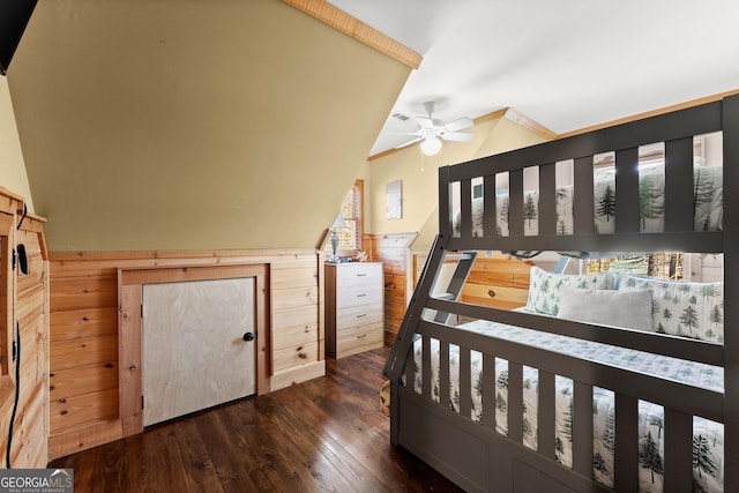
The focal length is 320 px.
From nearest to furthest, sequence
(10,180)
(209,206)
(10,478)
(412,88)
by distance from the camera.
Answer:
(10,478) < (10,180) < (209,206) < (412,88)

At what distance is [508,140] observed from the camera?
3.16 m

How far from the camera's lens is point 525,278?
3295 millimetres

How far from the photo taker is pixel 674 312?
1884mm

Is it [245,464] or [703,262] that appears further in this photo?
[703,262]

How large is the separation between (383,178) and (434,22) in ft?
8.17

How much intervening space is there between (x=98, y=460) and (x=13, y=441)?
79 cm

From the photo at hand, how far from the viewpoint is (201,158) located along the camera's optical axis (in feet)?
5.82

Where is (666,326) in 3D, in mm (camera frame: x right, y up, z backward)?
(1760, -472, -1899)

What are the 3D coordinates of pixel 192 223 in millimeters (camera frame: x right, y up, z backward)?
(-1145, 149, -2072)

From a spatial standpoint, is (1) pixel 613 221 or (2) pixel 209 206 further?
(2) pixel 209 206

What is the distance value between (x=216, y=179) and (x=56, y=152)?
688 mm

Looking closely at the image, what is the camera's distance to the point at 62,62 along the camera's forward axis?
1.24 m

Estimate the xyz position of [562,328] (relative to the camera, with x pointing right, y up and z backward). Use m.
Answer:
(0.71, -0.30, -1.17)

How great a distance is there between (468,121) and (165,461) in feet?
9.49

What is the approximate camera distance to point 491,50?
1945 mm

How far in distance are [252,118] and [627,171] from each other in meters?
1.67

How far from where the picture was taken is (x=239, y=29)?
1.39 metres

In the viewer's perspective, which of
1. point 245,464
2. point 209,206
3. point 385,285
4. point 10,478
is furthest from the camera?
point 385,285

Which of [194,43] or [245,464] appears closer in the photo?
[194,43]

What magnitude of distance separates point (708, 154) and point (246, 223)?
3.73 m

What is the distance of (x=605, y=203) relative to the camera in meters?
1.11

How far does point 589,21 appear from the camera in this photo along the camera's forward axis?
170 centimetres
